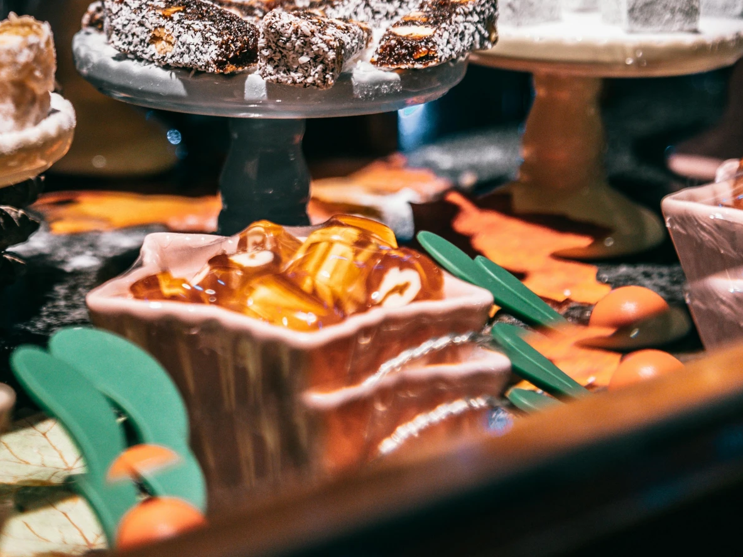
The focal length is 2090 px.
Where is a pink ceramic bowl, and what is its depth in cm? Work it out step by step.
Position in the image: (299, 373)
Edges: (93, 319), (500, 390)
Apparent size = sqrt((500 - 93)^2 + (390 - 319)^2) = 413 px
Real size: about 12.4 cm
Distance = focal length * real size / apparent size = 2090 * 12.4 / 413 = 62.8 cm
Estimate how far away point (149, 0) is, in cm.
76.3
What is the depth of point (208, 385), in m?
0.63
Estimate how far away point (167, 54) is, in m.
0.75
